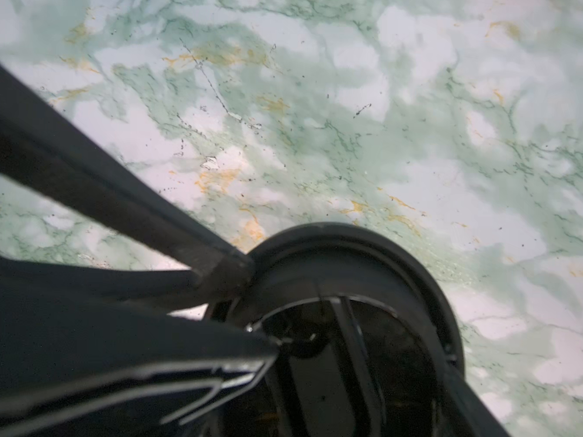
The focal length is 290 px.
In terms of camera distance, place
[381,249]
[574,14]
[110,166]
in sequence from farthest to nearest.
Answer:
[574,14] → [381,249] → [110,166]

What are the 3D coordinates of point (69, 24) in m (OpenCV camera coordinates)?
(-0.161, -0.133, 0.224)

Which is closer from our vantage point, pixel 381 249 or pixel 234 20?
pixel 381 249

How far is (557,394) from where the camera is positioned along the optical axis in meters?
0.182

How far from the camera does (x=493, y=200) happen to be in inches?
7.18

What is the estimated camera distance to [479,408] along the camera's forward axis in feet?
0.210

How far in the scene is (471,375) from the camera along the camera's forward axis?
0.191 m

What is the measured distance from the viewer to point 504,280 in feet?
0.603

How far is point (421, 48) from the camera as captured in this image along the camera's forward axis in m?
0.185

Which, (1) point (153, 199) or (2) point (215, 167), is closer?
(1) point (153, 199)

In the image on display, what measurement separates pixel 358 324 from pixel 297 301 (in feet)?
0.061

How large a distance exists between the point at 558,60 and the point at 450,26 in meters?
0.074

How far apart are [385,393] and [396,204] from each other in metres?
0.132

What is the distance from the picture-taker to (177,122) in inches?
8.45

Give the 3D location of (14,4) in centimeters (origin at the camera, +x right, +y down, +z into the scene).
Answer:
(-20.3, -14.9, 23.0)

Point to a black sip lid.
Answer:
[358, 266]

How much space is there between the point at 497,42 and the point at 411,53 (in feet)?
0.187

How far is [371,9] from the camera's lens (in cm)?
18.9
